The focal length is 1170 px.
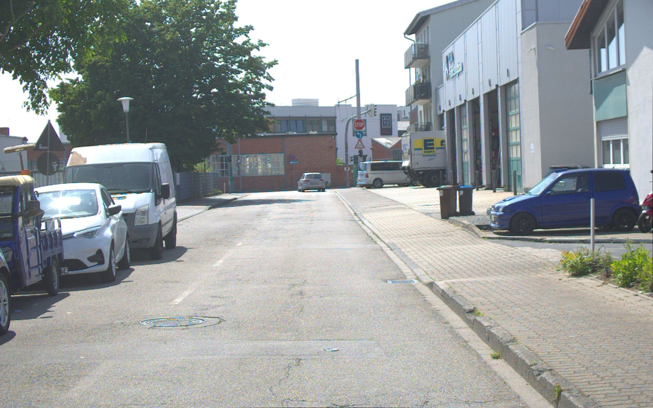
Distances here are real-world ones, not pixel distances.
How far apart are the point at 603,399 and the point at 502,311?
4966mm

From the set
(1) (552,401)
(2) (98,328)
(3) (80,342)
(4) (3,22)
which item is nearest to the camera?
(1) (552,401)

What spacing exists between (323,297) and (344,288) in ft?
4.26

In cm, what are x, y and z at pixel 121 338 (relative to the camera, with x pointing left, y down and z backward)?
(195, 132, -1121)

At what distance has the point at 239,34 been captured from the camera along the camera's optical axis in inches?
2704

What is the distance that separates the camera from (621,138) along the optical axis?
33.6 m

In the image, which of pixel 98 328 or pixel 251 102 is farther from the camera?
pixel 251 102

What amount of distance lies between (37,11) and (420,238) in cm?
1102

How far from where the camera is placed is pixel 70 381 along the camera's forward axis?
350 inches

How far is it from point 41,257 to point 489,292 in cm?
564

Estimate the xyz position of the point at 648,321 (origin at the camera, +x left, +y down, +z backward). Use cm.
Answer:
(-301, 112, -1081)

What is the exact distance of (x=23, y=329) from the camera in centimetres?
1225

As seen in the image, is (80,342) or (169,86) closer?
(80,342)

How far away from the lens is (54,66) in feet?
102

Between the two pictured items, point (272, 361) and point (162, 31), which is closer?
point (272, 361)

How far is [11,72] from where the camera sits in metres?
30.5

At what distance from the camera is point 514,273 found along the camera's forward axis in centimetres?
1722

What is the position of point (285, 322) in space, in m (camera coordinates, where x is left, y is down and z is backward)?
(0.41, 1.29, -12.40)

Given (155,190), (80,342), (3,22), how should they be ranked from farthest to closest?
(3,22), (155,190), (80,342)

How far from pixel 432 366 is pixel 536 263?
918cm

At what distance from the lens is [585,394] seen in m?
7.43

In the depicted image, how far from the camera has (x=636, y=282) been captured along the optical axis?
13.6 m

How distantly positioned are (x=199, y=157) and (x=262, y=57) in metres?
6.86
